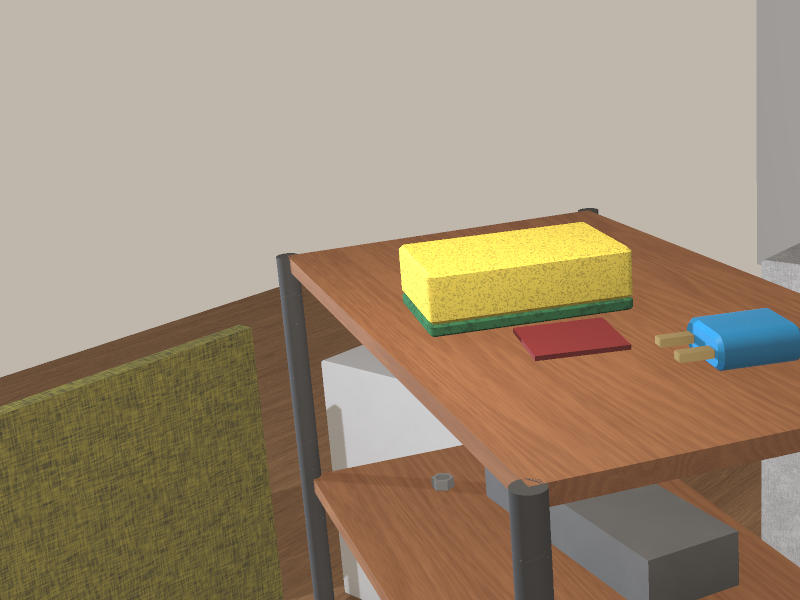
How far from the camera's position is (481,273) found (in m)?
0.601

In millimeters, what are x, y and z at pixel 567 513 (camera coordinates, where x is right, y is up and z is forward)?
(94, -120, 692)

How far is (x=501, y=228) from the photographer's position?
2.692ft

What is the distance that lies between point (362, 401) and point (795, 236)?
11.316 ft

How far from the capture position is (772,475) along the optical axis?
3.121 meters

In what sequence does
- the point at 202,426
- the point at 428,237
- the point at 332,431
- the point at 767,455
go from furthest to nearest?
the point at 332,431, the point at 202,426, the point at 428,237, the point at 767,455

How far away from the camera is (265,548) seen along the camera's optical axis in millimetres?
1325

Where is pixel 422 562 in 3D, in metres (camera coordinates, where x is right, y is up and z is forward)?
(0.013, -0.151, 0.707)

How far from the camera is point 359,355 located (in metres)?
3.175

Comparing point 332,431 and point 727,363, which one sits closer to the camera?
point 727,363

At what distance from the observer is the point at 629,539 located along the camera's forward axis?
25.49 inches

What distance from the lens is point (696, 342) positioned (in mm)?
545

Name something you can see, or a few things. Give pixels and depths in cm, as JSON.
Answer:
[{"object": "tile", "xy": [570, 339], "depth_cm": 57.8}, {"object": "block", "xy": [643, 542], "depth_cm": 64.3}]

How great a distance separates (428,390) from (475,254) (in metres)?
0.114

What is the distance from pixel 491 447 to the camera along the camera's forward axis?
1.539 feet

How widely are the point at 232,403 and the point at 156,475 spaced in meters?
0.110

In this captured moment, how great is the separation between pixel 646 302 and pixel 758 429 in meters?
0.175

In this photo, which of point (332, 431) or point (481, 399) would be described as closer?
point (481, 399)
